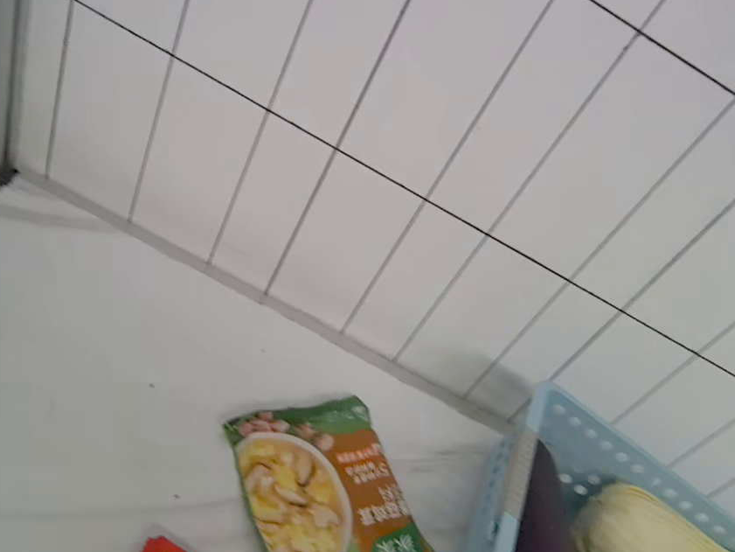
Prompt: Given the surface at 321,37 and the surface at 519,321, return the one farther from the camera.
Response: The surface at 519,321.

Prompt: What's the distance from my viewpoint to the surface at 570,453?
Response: 46 centimetres.

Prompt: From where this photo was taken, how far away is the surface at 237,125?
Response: 45 centimetres.

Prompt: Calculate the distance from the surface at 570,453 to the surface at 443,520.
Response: 11 centimetres.

